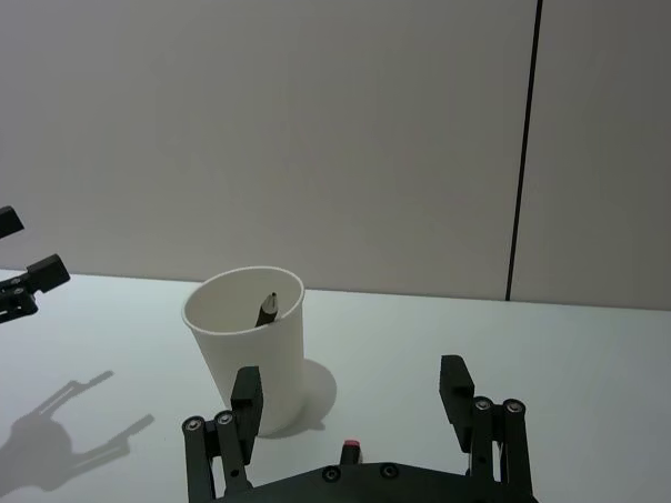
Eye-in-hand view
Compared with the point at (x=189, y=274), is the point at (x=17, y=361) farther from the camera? no
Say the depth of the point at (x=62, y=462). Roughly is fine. 354 mm
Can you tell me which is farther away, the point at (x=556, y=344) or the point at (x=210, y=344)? the point at (x=556, y=344)
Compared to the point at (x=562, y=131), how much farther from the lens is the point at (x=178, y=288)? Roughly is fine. 185 mm
